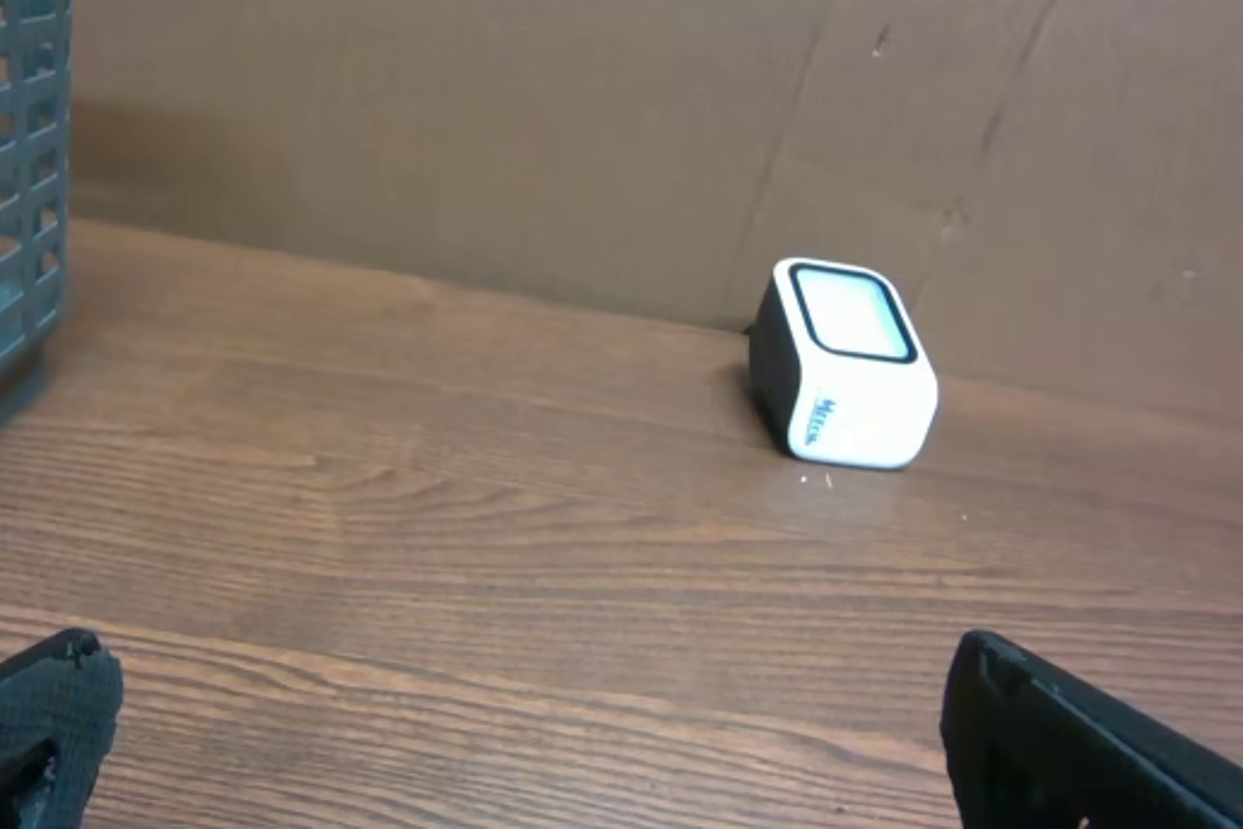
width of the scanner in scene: 11.4 centimetres
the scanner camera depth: 46.1 centimetres
